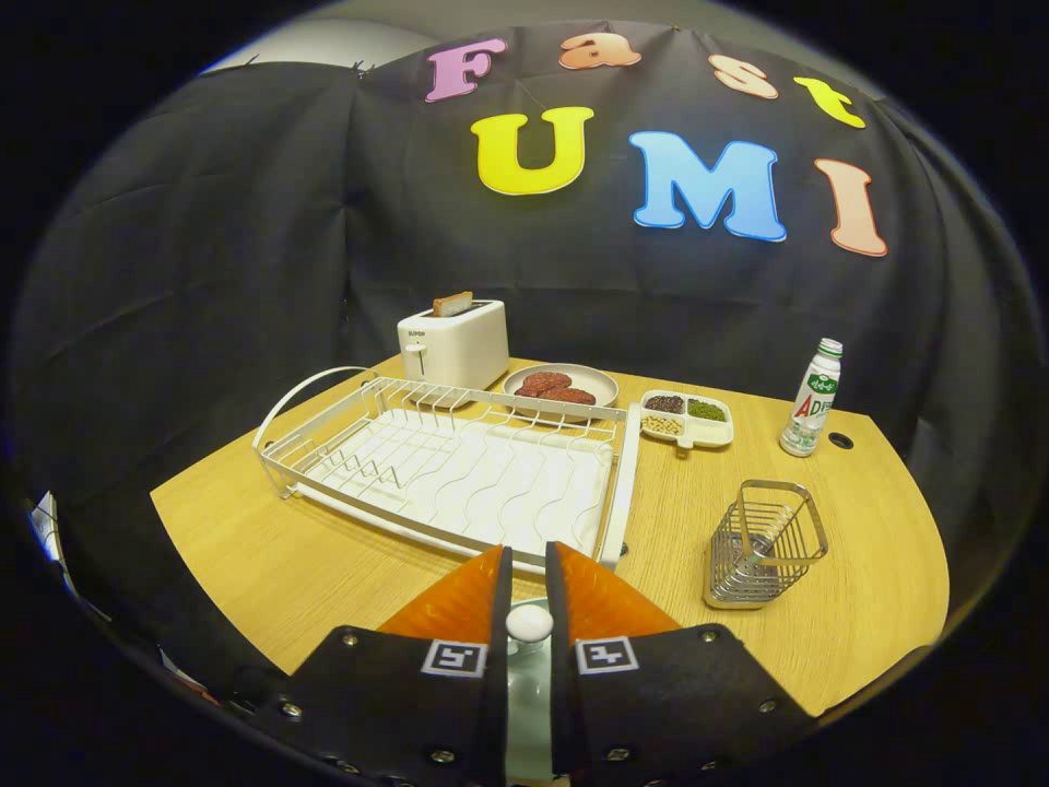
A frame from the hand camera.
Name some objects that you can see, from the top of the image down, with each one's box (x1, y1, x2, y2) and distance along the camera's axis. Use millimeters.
colorful letter: [629, 131, 787, 242], 504 mm
white toaster: [398, 299, 509, 389], 565 mm
white green bottle: [779, 338, 842, 457], 383 mm
white plate: [500, 363, 620, 423], 646 mm
white dish rack: [252, 366, 640, 574], 420 mm
white divided dish: [639, 389, 734, 450], 488 mm
metal wire basket: [704, 480, 828, 609], 282 mm

